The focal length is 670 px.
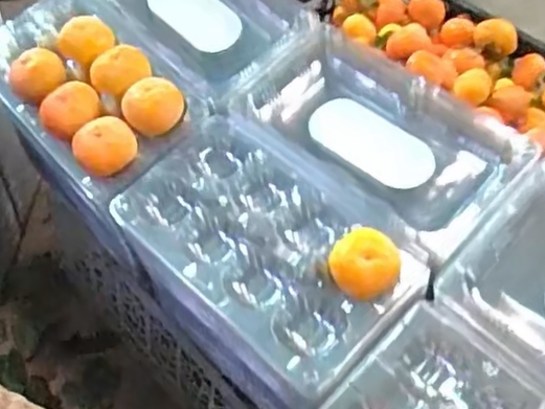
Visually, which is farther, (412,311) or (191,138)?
(191,138)

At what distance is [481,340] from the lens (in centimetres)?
48.4

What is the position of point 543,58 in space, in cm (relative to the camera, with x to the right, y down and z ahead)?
(40.0, -21.6, 99.3)

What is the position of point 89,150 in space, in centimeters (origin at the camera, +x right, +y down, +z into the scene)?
(-17.5, -5.2, 63.8)

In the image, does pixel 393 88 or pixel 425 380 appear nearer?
pixel 425 380

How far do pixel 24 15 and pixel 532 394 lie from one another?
2.123ft

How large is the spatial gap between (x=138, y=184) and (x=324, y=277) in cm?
20.9

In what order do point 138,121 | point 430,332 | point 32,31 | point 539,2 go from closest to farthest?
1. point 430,332
2. point 138,121
3. point 32,31
4. point 539,2

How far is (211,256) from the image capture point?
1.976 ft

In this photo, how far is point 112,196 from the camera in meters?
0.64

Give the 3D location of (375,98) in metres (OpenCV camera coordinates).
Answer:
(0.102, -0.105, 0.666)

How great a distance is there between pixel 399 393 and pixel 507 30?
0.65 meters

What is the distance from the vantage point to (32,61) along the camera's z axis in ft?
2.28

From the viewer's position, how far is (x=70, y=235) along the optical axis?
92.0 centimetres

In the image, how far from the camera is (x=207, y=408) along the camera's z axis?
0.80 meters

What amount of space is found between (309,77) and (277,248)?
21.0 cm

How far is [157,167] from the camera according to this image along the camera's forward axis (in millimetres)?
637

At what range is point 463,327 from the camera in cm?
49.1

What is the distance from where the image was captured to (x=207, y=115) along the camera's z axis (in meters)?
0.67

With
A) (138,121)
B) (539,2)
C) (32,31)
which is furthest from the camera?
(539,2)

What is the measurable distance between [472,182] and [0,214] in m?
0.65

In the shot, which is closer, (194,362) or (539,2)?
(194,362)

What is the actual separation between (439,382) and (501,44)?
0.62 meters
